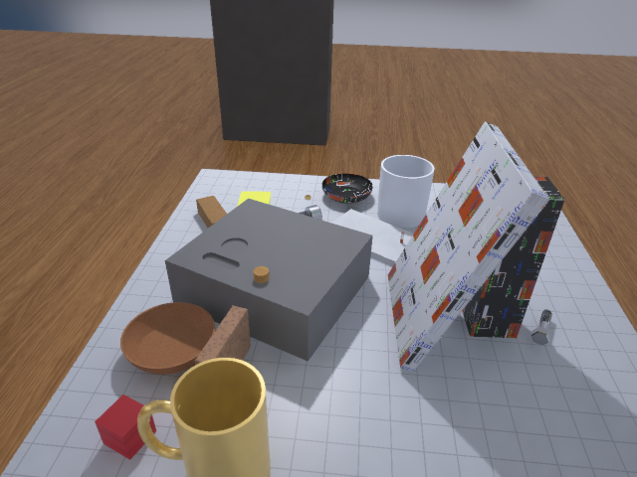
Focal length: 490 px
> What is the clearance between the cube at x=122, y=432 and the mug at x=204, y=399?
0.027 m.
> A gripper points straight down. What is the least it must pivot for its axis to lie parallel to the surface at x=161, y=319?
34°.
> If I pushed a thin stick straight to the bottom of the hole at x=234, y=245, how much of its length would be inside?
0.003 m.
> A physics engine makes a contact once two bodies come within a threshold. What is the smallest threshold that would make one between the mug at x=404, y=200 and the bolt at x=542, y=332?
0.246 m.
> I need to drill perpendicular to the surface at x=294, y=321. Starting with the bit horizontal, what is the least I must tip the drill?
0°.
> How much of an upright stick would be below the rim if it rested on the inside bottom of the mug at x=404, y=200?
0.088 m.
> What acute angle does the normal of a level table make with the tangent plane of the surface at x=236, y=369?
0°.
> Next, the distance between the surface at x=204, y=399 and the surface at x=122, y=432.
0.084 m.
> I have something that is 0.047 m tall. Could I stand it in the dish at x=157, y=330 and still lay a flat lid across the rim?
No.
